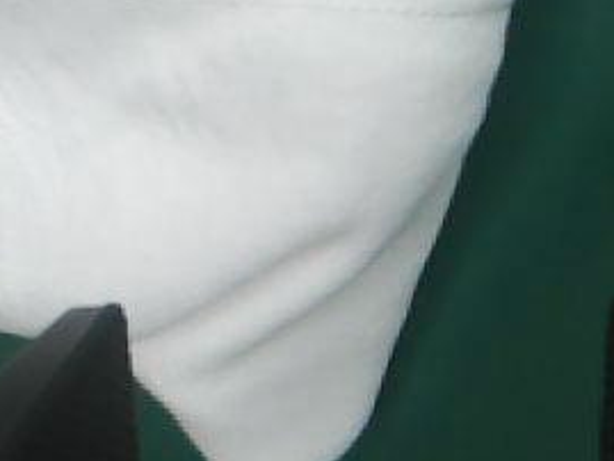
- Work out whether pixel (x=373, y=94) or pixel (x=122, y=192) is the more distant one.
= pixel (x=122, y=192)
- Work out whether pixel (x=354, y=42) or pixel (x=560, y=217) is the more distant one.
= pixel (x=560, y=217)
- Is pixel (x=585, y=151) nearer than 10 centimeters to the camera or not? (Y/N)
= N
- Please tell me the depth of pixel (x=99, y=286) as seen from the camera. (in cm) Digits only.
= 20.3
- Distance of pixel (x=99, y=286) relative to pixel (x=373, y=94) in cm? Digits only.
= 6.5
